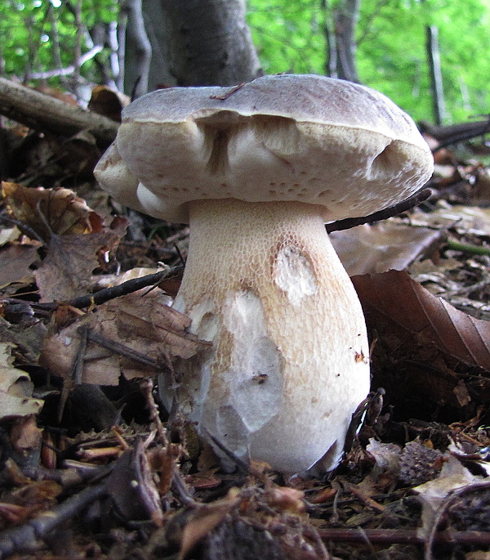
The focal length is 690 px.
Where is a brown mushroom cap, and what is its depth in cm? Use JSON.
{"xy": [269, 148], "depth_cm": 19.5}
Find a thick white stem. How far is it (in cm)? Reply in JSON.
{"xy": [270, 334], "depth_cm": 21.5}
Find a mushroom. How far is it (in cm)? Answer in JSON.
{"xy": [269, 248], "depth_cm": 22.6}
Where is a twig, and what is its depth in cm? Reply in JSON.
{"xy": [125, 288], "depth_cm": 24.3}
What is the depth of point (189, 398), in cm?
21.7
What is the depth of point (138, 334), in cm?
22.0
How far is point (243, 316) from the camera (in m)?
0.218
